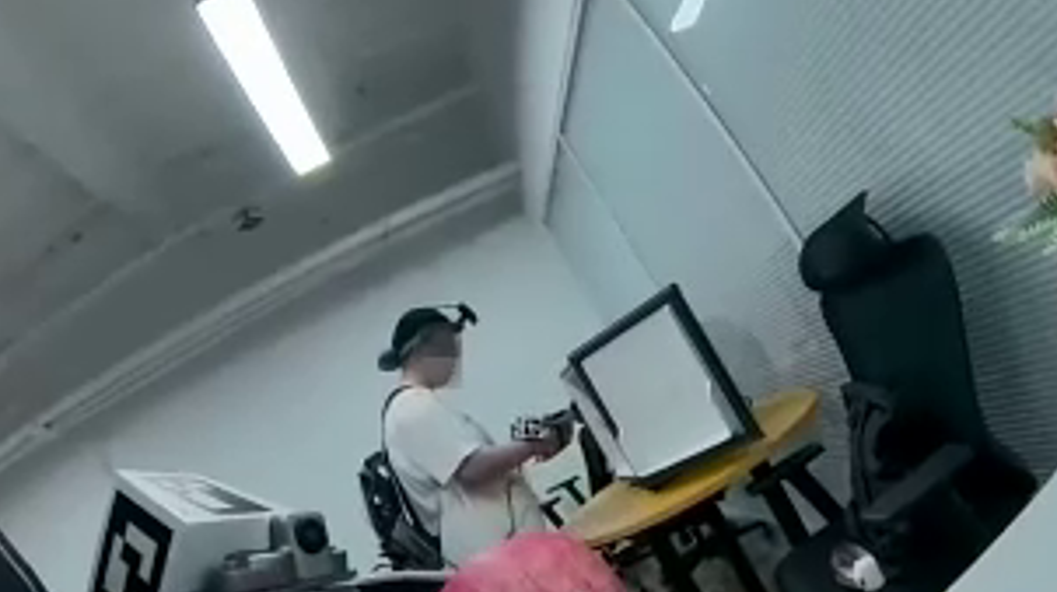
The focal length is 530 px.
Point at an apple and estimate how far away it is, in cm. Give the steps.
Position in the image: (526, 576)
Edges: (444, 583), (604, 561)
Size in pixels = √((604 - 444)² + (583 - 561)²) = 162 px
True size ≈ 5.4 cm
Depth = focal length × true size / size in pixels = 530 × 5.4 / 162 = 17.7 cm
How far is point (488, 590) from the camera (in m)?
0.159
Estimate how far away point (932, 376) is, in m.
1.050
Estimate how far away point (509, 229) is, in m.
4.017
